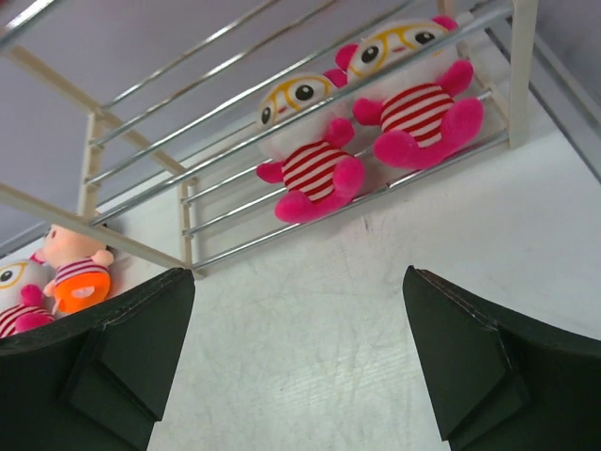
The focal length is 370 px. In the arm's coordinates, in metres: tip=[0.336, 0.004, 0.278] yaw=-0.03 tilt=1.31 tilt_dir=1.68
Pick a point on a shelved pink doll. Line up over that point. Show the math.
Shelved pink doll: at (426, 126)
Where the gripper would land: (417, 341)
Error right in the picture ≈ 0.048 m
Error up in the picture ≈ 0.203 m
Picture right, in the arm's axes = (cos(yaw), sin(yaw)) = (cos(-0.03), sin(-0.03)) = (1.000, -0.030)
Picture up, in the arm's axes = (-sin(yaw), cos(yaw)) = (0.030, 1.000)
Move = error right × picture right + error up × picture up = 0.048 × (1.000, -0.030) + 0.203 × (0.030, 1.000) = (0.054, 0.202) m
Target = tip + move = (0.336, 0.004) + (0.054, 0.202) = (0.390, 0.206) m
Length of the move = √(0.054² + 0.202²) = 0.209 m
Lined up already (within 0.02 m)? 0.209 ≥ 0.02, so no
